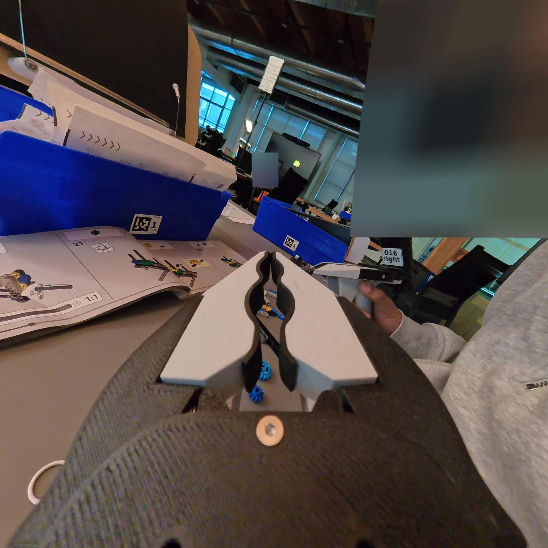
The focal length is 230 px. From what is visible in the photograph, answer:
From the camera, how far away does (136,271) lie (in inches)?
9.19

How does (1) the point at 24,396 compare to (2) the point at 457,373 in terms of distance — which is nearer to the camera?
(1) the point at 24,396

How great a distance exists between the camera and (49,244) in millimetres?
220

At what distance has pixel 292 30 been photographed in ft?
13.427

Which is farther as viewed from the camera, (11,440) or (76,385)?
(76,385)

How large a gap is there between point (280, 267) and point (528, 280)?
29.7 cm

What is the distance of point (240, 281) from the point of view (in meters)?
0.104

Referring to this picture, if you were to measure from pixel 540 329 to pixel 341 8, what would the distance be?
359.3 cm

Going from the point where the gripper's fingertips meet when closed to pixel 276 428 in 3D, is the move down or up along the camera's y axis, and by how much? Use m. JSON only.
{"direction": "down", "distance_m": 0.049}

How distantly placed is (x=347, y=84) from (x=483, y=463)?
5.388m

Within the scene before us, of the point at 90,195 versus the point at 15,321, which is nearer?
the point at 15,321

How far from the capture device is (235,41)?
4.940 meters

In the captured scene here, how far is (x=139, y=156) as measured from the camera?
256 millimetres

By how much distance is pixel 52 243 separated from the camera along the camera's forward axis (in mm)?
223

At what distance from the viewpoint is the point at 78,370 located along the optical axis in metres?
0.153

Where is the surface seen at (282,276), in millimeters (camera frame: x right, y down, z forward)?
(4, 1, 107)

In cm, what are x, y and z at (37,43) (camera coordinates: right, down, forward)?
(-29.6, -28.8, 28.8)

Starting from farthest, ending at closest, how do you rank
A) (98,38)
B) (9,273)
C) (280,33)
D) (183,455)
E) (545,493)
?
(280,33) → (98,38) → (9,273) → (545,493) → (183,455)

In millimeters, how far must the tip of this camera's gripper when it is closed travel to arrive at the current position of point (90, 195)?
221

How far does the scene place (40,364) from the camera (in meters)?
0.145

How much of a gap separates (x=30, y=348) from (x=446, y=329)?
1.575ft

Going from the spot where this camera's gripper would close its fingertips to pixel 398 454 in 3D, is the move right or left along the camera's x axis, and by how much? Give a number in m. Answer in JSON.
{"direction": "right", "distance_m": 0.025}

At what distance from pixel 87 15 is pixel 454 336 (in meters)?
0.708

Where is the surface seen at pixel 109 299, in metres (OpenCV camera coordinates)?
(-0.141, 0.022, 0.197)

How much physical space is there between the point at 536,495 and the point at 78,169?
425 mm

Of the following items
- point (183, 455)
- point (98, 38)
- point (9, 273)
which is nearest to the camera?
point (183, 455)

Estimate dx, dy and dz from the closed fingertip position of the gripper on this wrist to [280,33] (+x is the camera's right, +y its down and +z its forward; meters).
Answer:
(0.132, -4.532, 4.190)
